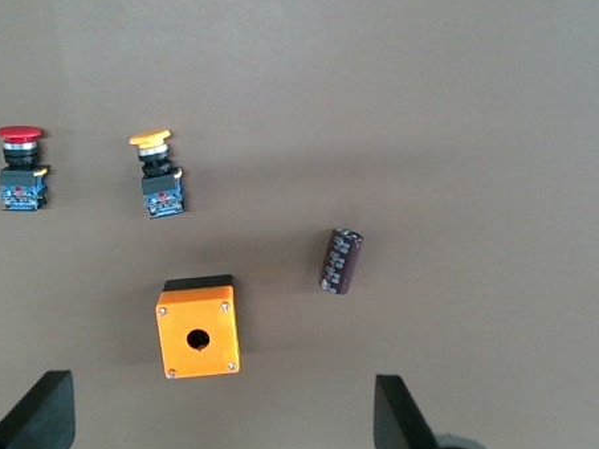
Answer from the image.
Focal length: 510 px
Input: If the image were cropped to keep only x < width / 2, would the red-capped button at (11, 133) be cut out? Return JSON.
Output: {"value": "no"}
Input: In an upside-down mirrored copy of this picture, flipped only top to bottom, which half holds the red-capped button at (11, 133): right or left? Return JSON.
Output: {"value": "left"}
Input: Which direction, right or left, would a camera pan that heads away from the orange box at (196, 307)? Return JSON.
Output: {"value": "right"}
